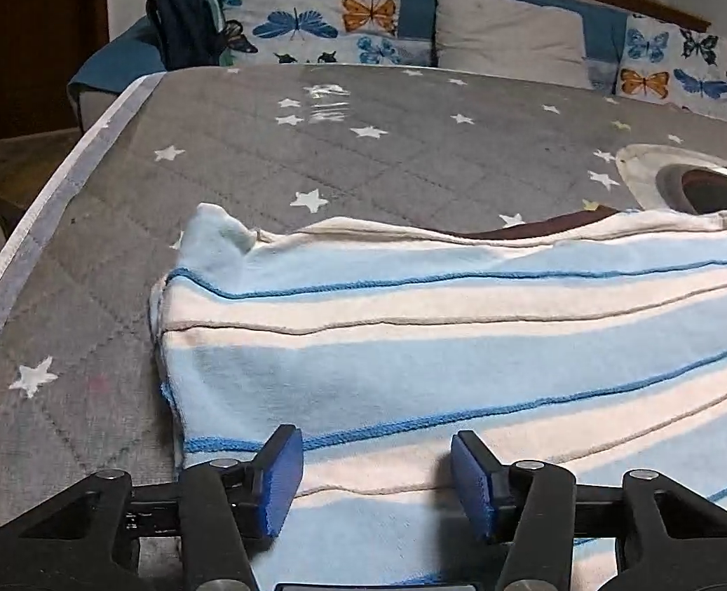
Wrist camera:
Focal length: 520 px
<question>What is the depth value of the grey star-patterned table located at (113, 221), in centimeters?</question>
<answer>Roughly 28.8 centimeters</answer>
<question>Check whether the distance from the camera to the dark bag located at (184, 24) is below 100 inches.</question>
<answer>Yep</answer>
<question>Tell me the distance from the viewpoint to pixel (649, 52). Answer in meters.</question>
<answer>Roughly 1.774 meters</answer>
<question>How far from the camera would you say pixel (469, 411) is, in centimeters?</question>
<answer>Roughly 18.0 centimeters</answer>
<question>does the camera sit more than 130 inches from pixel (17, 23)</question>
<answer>Nope</answer>
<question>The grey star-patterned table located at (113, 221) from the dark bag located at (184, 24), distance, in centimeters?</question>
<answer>Roughly 111.3 centimeters</answer>
